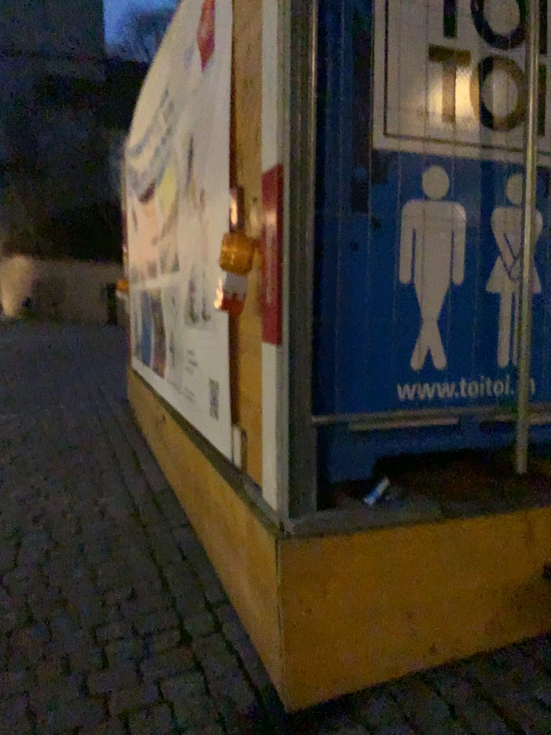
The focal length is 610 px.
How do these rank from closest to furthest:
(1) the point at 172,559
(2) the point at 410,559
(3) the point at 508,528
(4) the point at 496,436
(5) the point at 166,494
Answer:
(2) the point at 410,559
(3) the point at 508,528
(4) the point at 496,436
(1) the point at 172,559
(5) the point at 166,494

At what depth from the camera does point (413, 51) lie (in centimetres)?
186

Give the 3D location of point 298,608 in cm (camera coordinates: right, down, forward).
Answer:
(7, 71, 175)

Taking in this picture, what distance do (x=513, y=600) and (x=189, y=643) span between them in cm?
109

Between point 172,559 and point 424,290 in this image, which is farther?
point 172,559

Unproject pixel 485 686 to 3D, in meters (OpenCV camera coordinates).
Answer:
(0.62, 0.97, 1.81)

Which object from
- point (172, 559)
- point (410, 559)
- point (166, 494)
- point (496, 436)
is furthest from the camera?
point (166, 494)

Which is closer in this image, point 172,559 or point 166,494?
point 172,559

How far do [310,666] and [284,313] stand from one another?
1023 mm

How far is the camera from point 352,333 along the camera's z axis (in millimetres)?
1879

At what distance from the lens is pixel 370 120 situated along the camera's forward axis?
182cm

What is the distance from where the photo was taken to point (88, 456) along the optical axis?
4.45 m

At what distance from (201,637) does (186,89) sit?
7.85ft

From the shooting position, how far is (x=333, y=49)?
1.77 m

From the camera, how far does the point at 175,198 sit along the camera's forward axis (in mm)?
3289

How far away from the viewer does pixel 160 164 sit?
12.4 ft

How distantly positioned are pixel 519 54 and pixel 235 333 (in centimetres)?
128

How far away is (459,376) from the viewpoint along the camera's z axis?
2033 millimetres

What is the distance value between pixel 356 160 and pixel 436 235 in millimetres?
363

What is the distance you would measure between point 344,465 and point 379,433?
0.15 metres

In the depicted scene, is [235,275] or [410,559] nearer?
[410,559]

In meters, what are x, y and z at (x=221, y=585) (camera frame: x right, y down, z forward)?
(-0.21, 0.90, 2.44)

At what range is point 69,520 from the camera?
3209 millimetres
